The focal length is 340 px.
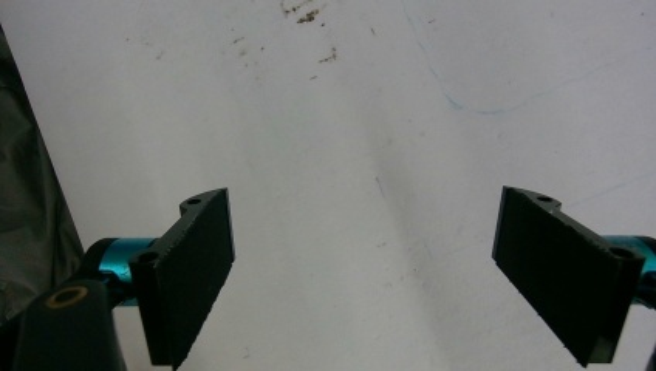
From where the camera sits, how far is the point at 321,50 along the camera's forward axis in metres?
0.238

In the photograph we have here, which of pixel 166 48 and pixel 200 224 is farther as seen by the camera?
pixel 166 48

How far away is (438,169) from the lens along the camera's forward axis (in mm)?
226

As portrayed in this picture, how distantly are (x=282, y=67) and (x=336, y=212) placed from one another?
0.366 feet

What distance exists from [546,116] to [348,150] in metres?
0.130

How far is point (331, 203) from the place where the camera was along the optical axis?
237 mm

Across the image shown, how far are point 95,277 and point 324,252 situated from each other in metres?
0.176

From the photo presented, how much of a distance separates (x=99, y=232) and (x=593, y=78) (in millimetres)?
371

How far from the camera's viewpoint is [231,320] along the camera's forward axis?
250 millimetres

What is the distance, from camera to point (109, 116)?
0.874 ft

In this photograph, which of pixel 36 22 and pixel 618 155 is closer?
pixel 618 155

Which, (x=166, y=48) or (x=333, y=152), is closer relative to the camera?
(x=333, y=152)

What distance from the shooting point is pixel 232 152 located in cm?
24.9

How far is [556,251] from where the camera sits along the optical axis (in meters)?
0.078

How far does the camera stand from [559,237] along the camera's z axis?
77mm

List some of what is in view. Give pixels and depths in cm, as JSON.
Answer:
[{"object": "white tabletop", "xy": [372, 116], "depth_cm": 23.3}]

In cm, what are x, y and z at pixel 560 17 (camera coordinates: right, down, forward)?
(14.9, -10.7, 21.4)

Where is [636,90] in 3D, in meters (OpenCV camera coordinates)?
(0.191, -0.059, 0.207)
